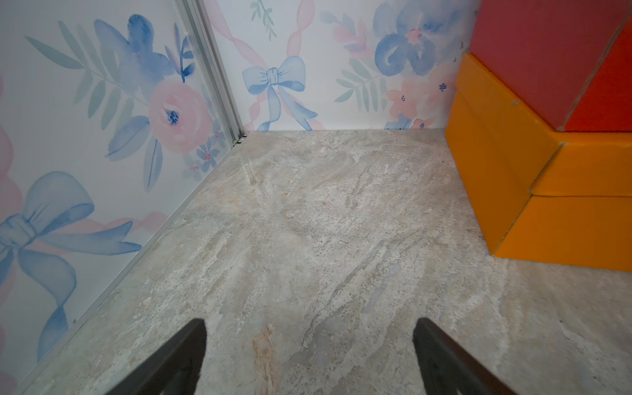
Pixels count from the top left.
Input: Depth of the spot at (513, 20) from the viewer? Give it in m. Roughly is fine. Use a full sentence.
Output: Looking through the camera, the spot at (513, 20) is about 0.21 metres away.
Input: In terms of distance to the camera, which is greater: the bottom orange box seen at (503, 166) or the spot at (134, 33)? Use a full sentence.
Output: Between the bottom orange box seen at (503, 166) and the spot at (134, 33), the object deeper in the scene is the spot at (134, 33).
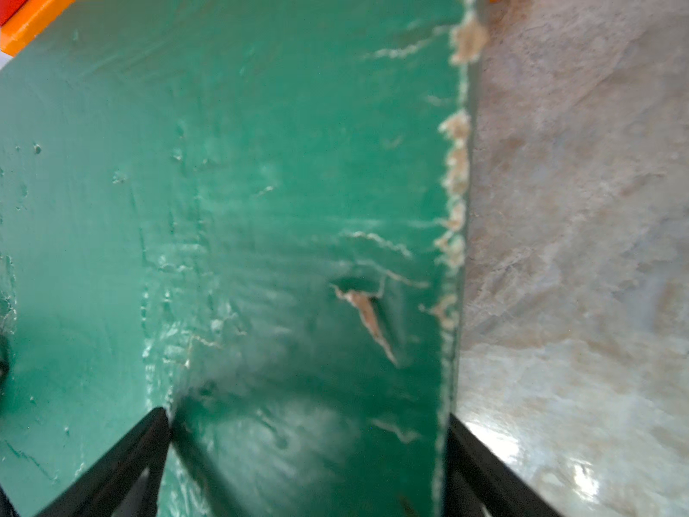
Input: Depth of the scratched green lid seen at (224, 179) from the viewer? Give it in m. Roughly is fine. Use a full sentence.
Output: Looking through the camera, the scratched green lid seen at (224, 179) is about 0.07 metres away.
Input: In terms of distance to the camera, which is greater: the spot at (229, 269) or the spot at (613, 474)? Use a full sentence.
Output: Between the spot at (229, 269) and the spot at (613, 474), the object deeper in the scene is the spot at (613, 474).
